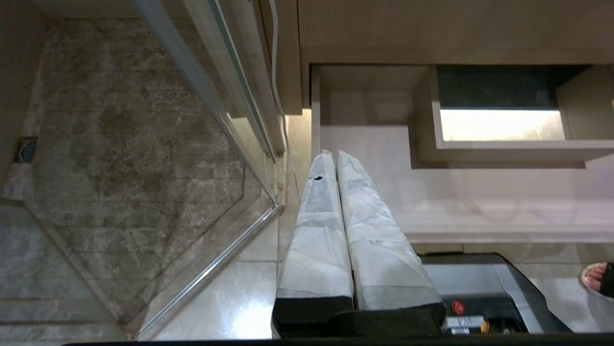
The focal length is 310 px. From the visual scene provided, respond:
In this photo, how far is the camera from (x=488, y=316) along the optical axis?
63.8 cm

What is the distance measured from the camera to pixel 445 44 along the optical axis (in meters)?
0.55

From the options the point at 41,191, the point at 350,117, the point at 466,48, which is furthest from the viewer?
the point at 41,191

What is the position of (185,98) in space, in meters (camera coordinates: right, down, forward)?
(-0.365, -0.234, 0.940)

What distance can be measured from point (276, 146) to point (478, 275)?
1.855 ft

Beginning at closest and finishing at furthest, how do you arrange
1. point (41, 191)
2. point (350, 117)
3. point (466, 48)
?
point (466, 48), point (350, 117), point (41, 191)

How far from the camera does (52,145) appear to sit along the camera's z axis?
2.887ft

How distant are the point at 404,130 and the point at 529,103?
317 millimetres

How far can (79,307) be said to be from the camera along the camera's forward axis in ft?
2.58

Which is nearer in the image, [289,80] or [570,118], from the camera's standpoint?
[289,80]

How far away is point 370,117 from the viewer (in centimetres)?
73.5

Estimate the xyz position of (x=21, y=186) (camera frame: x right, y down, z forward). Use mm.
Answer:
(-774, 27, 847)

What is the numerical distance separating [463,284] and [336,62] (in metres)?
0.54

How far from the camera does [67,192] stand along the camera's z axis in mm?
849

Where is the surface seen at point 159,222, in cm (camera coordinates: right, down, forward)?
(-40.2, 12.4, 84.7)

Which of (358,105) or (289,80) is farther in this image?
(358,105)

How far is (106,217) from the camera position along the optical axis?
0.84 meters

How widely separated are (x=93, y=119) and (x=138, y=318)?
573 millimetres

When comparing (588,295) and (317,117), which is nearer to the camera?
(317,117)

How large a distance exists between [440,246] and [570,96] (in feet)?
1.55

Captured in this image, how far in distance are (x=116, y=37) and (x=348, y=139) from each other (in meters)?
0.81

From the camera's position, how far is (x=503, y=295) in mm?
648

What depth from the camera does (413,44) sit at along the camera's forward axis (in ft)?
1.81
